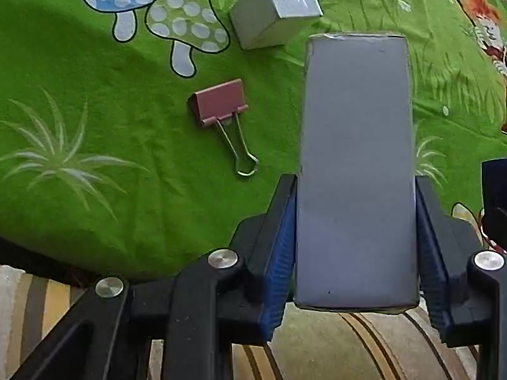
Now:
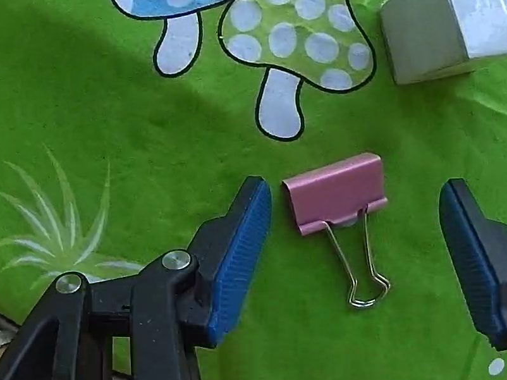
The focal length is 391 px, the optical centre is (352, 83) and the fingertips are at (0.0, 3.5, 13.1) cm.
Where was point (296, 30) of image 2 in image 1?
[185, 21]
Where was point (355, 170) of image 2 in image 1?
[228, 85]
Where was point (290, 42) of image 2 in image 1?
[183, 28]
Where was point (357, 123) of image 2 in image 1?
[224, 69]
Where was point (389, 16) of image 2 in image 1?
[234, 13]
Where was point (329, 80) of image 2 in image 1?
[206, 47]
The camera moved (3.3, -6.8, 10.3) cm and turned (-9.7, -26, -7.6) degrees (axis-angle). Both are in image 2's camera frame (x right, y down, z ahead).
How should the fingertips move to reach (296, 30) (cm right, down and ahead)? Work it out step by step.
In image 1: (185, 21)
Lens distortion: too large to triangulate
Depth by eye: about 14.2 cm
Right of the camera = (x - centre x) * depth / focal length = (296 - 352) * 14.2 / 391 = -2.0 cm
Down from the camera = (y - centre y) * depth / focal length = (30 - 83) * 14.2 / 391 = -1.9 cm
Offset = (right, down, depth) - fingertips = (-2.0, -1.9, 14.2) - (0.0, 3.5, 13.1) = (-2.0, -5.4, 1.1) cm
If I closed now, would that point be between the fingertips? no
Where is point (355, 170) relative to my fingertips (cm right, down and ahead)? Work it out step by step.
In image 1: (228, 85)
Lens distortion: small
Corrected for the turn = (228, 85) rotated by (9.7, 26, 7.6) degrees = (414, 14)
Disparity in y = 14 - 170 = -156 px
Pixels from centre = 14 - 83 = -69 px
Depth = (focal length * move down - pixels from centre * move ahead) / disparity = (391 * (-6.8) - (-69) * 10.3) / (-156) = (-2658.8 - (-710.7)) / (-156) = -1948.1 / (-156) = 12.5 cm
Right of the camera = (x - centre x) * depth / focal length = (355 - 352) * 12.5 / 391 = 0.1 cm
Down from the camera = (y - centre y) * depth / focal length = (170 - 83) * 12.5 / 391 = 2.8 cm
Offset = (right, down, depth) - fingertips = (0.1, 2.8, 12.5) - (0.0, 3.5, 13.1) = (0.1, -0.7, -0.6) cm
If I closed now, would that point be between the fingertips? yes
